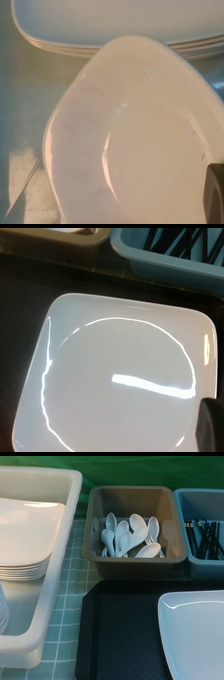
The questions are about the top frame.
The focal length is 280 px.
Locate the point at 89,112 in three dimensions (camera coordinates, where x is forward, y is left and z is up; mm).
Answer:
(167, 14, 0)

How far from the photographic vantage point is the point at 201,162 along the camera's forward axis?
0.441 ft

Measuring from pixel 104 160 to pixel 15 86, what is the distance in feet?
0.61

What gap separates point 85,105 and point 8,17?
221mm

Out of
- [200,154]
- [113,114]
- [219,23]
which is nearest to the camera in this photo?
[200,154]

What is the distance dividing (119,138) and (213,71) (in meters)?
0.18

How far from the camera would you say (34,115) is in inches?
12.15

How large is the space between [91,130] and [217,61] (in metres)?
0.19

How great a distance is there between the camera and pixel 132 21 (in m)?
0.24

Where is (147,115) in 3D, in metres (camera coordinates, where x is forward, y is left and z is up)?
(0.151, -0.019, -0.002)

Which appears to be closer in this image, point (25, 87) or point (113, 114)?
point (113, 114)

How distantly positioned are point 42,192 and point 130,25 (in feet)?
0.62

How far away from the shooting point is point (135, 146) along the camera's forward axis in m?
0.16

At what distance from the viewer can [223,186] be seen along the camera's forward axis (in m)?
0.10

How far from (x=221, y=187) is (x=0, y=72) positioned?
28.7 centimetres

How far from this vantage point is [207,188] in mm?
111

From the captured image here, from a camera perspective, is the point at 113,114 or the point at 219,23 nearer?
the point at 113,114

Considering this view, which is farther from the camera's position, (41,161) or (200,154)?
(41,161)

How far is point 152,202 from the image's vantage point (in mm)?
158

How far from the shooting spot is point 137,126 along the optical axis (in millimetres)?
156

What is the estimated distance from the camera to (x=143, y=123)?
0.15 meters

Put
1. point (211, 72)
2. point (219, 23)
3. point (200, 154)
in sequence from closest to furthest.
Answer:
point (200, 154)
point (219, 23)
point (211, 72)

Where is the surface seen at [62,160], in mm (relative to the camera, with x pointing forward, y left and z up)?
(172, 30, -29)
